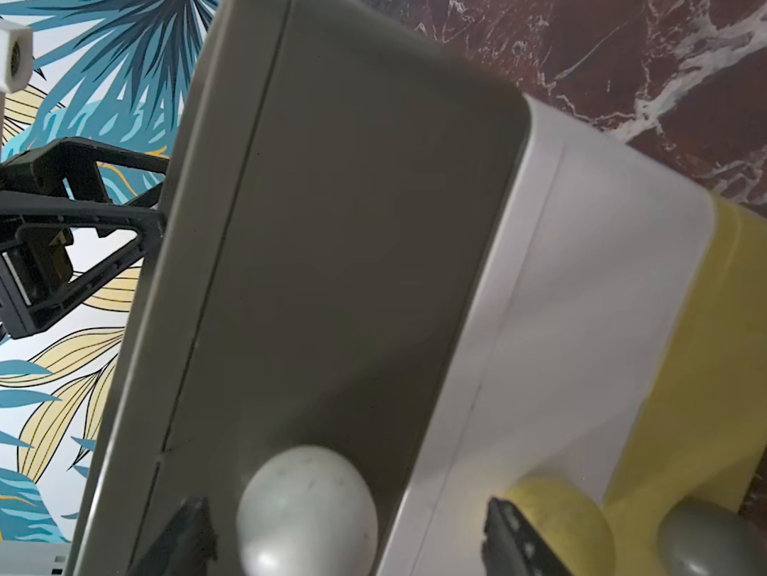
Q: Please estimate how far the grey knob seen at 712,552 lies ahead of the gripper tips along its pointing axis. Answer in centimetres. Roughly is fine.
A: Approximately 3 centimetres.
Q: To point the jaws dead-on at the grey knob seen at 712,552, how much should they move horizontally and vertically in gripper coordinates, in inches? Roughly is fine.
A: Move the gripper 4 inches right and 2 inches down.
